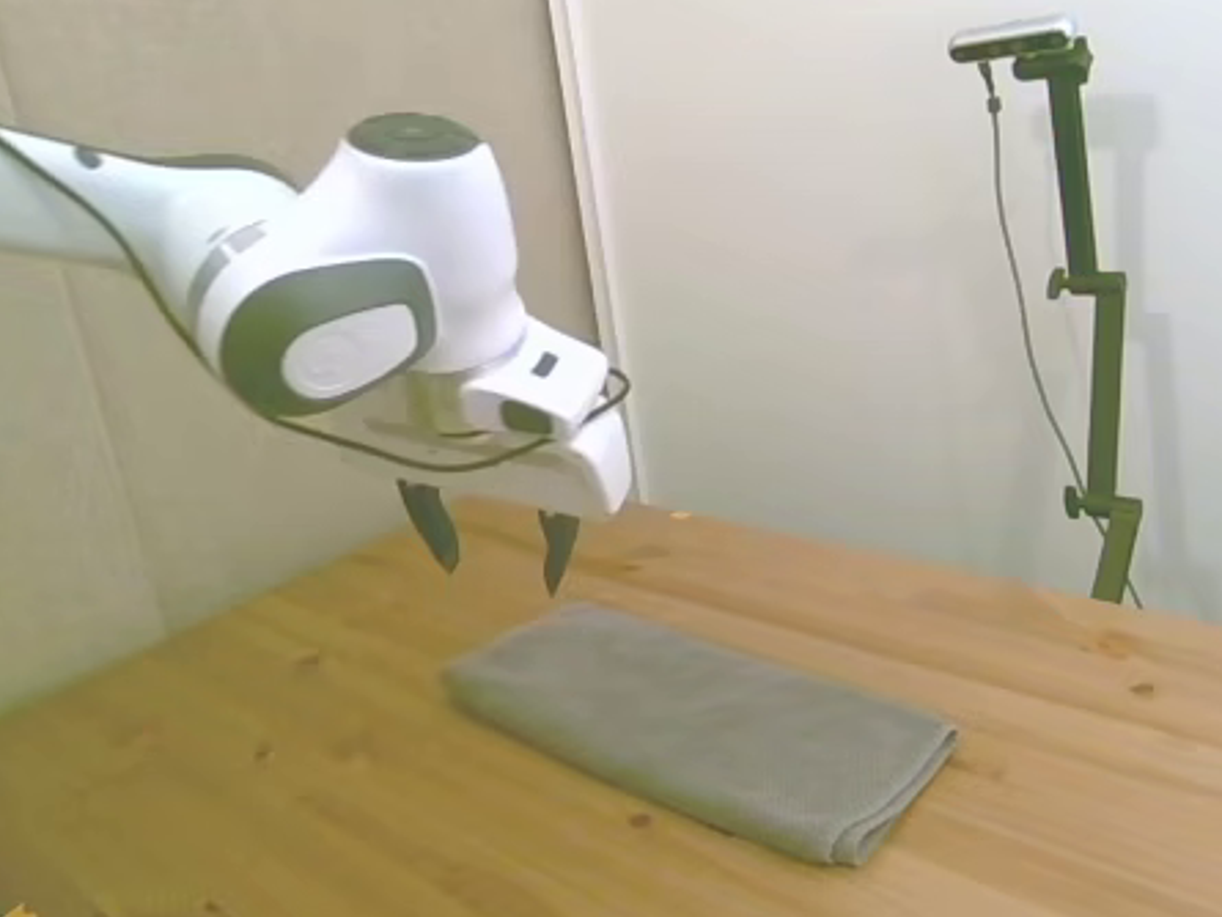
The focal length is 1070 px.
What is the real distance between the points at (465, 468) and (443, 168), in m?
0.216
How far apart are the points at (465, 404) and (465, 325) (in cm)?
5.0
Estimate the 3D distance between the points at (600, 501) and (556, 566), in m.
0.094
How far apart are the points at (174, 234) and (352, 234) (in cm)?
10.6
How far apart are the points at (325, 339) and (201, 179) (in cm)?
13.8
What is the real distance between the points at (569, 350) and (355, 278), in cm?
15.7
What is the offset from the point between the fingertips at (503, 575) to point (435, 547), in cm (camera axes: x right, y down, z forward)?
-4.6, -2.2, -1.2
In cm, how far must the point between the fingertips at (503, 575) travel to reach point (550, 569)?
5.7
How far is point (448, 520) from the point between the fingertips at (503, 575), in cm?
5.7
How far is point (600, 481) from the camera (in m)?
0.640
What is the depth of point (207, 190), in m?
0.573
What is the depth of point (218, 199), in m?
0.566
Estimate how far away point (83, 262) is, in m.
0.554
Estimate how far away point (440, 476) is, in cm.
69.2
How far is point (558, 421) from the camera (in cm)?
60.6
